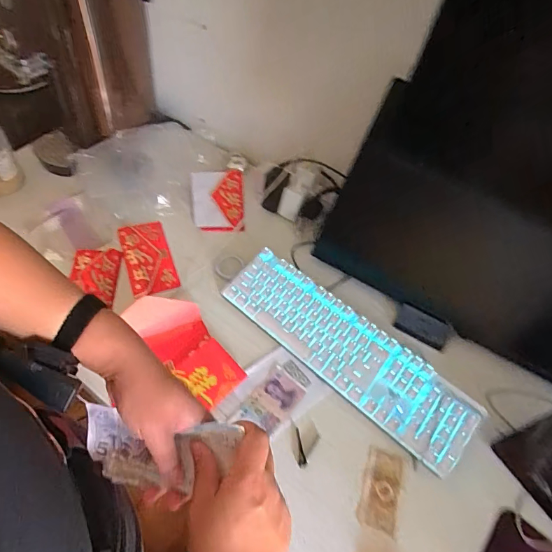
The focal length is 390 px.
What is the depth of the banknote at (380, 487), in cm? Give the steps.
Opposite edges: (387, 451), (374, 530)
Physical size ≈ 11.0 cm
Apparent size = √((387 - 374)² + (530 - 451)²) = 80 px
Depth = focal length × physical size / apparent size = 390 × 11.0 / 80 = 53.6 cm
